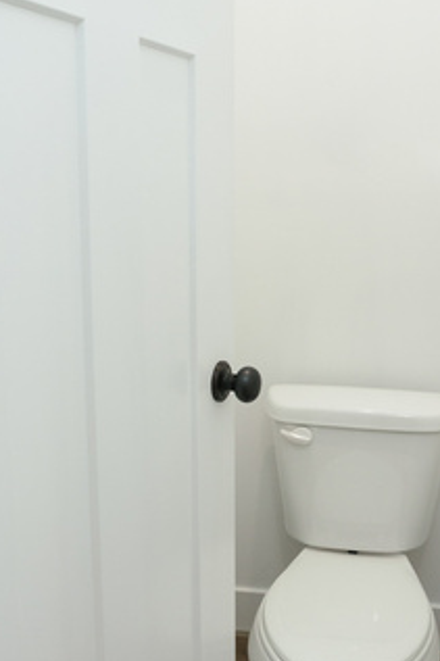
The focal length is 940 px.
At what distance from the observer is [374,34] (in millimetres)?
2237

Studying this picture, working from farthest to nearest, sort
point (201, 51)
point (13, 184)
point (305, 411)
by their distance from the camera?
point (305, 411), point (201, 51), point (13, 184)

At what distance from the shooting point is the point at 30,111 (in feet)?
3.16

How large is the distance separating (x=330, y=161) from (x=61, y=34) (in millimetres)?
1366

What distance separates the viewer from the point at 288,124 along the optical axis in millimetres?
2318

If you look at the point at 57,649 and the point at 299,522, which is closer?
the point at 57,649

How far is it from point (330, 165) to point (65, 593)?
58.4 inches

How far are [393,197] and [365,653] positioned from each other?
3.64ft

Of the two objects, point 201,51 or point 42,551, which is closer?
point 42,551

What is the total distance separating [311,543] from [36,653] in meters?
1.23

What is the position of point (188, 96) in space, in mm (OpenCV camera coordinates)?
(-44, -332, 1347)

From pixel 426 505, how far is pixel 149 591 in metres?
1.03

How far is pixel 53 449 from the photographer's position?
3.41ft

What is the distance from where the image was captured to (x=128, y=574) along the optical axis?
1.22 meters

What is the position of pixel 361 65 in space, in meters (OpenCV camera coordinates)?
(0.34, -0.63, 2.25)

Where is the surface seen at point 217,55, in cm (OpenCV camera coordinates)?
(0, -42, 143)

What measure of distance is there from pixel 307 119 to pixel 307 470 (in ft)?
2.80

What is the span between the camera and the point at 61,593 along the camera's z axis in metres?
1.07

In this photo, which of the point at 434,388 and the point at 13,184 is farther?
the point at 434,388

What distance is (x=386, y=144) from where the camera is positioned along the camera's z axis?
2268 millimetres

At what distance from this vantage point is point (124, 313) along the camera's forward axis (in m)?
1.18

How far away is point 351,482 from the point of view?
2126 millimetres

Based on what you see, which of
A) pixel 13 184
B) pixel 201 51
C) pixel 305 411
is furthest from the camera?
pixel 305 411
